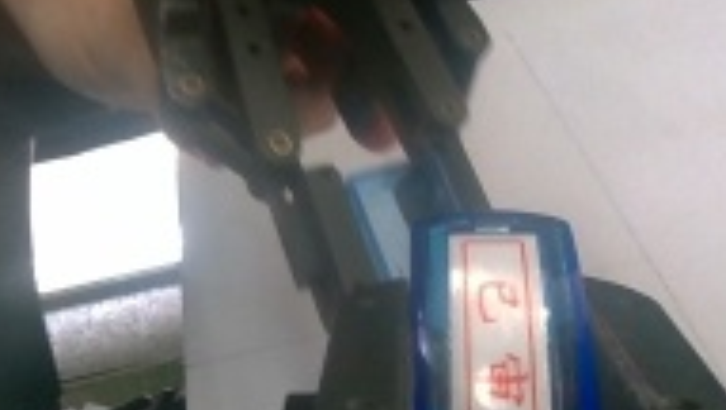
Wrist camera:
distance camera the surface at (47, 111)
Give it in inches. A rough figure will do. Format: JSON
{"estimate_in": 11}
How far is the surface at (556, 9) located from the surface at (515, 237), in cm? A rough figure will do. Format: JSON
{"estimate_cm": 45}
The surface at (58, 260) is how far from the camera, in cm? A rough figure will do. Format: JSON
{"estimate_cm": 153}
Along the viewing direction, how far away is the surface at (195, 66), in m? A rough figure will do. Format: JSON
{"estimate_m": 0.19}
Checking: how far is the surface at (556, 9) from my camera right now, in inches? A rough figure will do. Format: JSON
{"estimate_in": 20}
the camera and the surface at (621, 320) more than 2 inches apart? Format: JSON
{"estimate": true}
